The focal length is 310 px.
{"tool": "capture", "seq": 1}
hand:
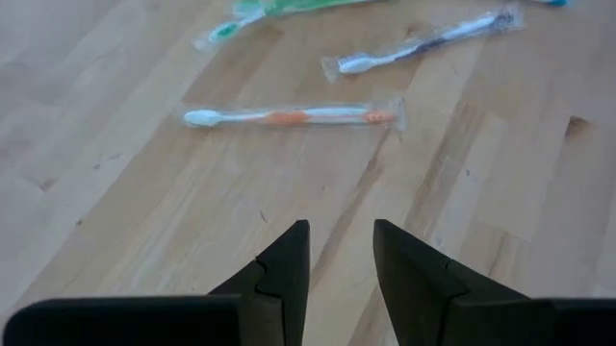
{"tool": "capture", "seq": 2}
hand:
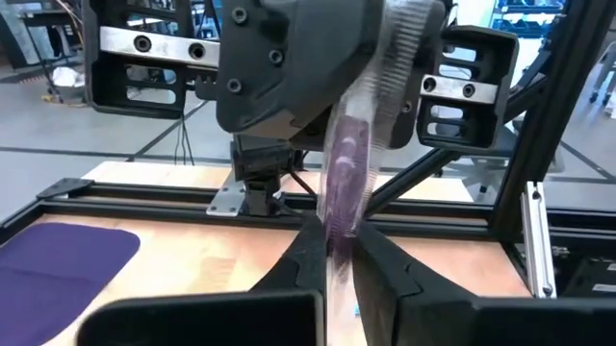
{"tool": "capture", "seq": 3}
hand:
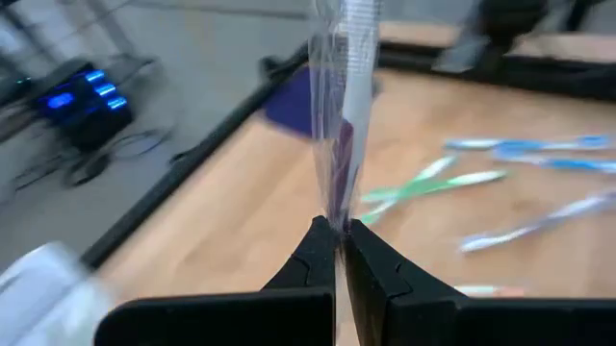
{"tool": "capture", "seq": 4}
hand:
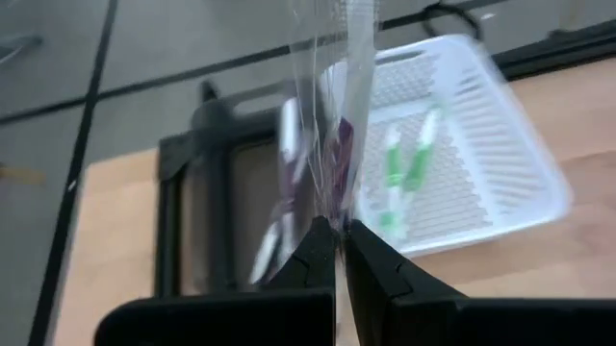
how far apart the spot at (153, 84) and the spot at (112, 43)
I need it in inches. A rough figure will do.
22
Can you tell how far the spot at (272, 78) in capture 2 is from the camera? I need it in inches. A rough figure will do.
5
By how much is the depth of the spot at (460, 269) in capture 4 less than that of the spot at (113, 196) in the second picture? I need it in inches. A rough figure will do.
10
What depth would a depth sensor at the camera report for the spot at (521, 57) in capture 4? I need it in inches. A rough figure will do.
14
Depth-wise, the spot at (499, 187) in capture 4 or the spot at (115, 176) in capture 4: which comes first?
spot at (499, 187) in capture 4
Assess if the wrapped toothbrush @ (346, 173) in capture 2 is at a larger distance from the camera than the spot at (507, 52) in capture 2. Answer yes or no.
no
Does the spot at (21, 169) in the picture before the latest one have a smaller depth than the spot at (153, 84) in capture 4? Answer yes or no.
no
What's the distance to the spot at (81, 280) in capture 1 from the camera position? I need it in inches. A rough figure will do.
9
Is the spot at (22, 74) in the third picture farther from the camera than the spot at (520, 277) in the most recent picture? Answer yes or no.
yes
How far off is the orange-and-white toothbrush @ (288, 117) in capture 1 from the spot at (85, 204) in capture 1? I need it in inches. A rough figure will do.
7
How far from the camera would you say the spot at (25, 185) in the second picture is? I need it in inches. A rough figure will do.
87
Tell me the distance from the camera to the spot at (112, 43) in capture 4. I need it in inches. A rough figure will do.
77
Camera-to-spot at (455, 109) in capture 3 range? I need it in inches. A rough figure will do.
19
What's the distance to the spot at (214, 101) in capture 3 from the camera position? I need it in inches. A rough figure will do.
91
